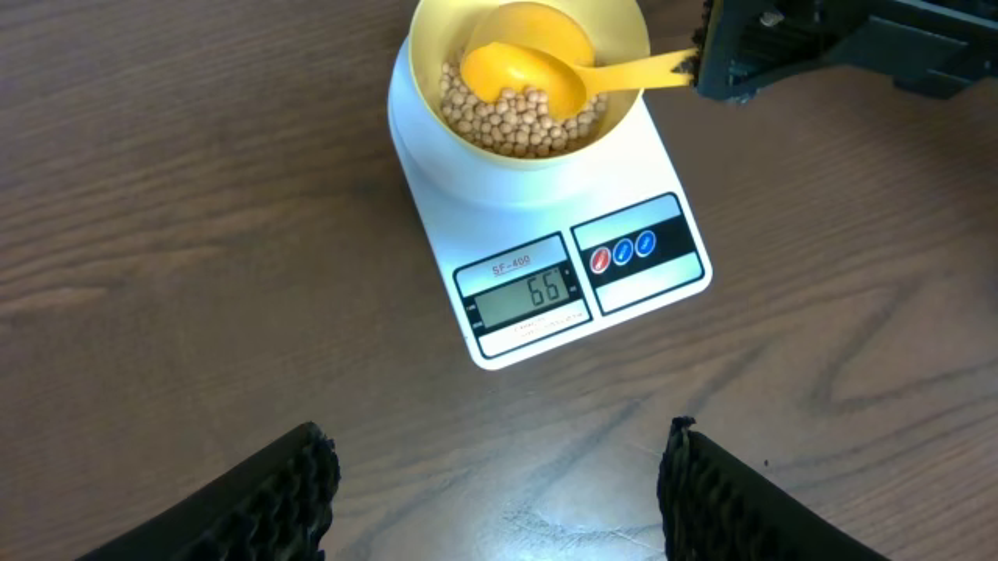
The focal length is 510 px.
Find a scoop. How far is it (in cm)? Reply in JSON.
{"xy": [504, 64], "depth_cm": 25.2}
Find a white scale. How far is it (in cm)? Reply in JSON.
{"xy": [566, 242], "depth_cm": 29.5}
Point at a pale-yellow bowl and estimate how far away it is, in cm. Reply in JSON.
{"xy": [618, 25], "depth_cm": 26.6}
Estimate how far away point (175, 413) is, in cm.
29.4
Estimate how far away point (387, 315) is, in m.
0.306
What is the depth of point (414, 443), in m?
0.294
